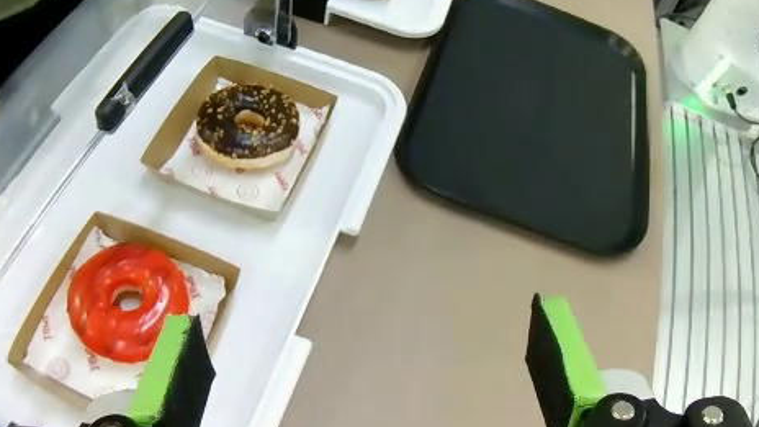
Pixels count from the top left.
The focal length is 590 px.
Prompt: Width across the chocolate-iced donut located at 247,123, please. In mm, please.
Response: About 90 mm, judging by the image.

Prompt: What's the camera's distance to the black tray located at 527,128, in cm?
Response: Its depth is about 59.9 cm.

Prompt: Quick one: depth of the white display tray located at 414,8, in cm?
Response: Looks like 68.9 cm.

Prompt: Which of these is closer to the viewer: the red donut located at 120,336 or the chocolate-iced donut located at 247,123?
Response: The red donut, by the look of it.

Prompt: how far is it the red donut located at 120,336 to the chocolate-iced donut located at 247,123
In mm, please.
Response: My estimate is 220 mm.

